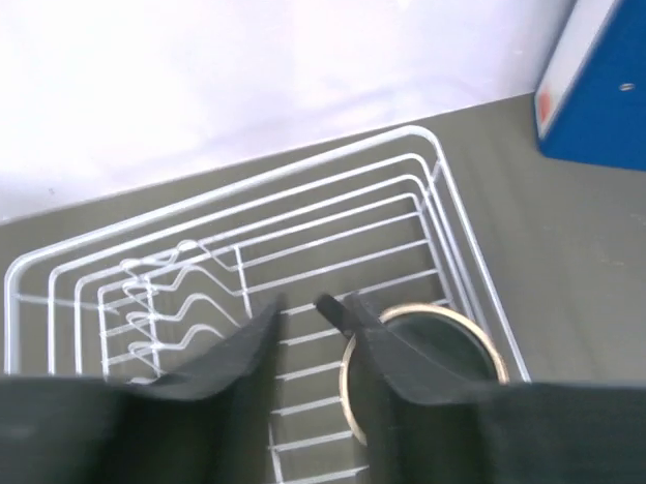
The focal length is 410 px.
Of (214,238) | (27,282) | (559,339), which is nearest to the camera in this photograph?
(559,339)

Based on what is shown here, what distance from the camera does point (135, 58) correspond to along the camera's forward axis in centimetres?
31.9

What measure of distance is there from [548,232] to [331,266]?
8.28 inches

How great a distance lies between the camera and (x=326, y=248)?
424 mm

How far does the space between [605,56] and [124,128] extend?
0.410 meters

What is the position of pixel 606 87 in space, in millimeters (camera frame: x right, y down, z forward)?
(210, -115, 296)

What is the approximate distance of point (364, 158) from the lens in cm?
44.3

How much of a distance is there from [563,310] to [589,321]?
0.022 metres

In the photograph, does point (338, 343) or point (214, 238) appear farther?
point (214, 238)

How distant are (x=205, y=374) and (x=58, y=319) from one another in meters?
0.502

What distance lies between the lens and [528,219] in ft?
1.271

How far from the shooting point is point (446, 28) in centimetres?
33.1

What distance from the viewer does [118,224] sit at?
486 millimetres

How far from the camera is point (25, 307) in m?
0.495

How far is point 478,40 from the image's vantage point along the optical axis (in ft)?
1.146

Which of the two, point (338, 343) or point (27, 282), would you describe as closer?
point (338, 343)

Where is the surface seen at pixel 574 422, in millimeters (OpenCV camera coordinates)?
(20, 15, 32)

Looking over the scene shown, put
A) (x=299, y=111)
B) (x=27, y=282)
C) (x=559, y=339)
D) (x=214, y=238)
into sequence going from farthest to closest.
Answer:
(x=27, y=282), (x=214, y=238), (x=299, y=111), (x=559, y=339)

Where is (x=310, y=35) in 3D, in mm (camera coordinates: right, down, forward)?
(-10, -164, 322)

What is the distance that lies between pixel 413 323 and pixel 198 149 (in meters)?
0.315

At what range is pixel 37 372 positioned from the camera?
465 millimetres

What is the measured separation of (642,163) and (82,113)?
0.516 meters

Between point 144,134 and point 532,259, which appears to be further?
point 144,134
